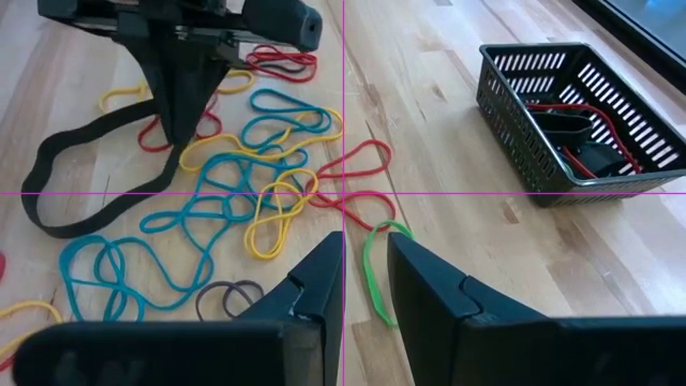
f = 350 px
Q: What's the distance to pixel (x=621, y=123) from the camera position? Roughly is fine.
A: 0.29 meters
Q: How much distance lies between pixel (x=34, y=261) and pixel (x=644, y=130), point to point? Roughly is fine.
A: 0.45 meters
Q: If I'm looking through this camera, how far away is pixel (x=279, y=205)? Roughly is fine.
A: 0.25 meters
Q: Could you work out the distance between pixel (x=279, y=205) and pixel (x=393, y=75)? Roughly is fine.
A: 0.19 meters
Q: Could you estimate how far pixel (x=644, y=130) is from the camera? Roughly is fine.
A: 0.27 meters
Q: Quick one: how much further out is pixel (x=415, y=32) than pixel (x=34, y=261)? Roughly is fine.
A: 0.19 meters
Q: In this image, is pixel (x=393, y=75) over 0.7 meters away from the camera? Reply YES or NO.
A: NO
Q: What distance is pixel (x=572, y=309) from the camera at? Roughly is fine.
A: 0.23 meters
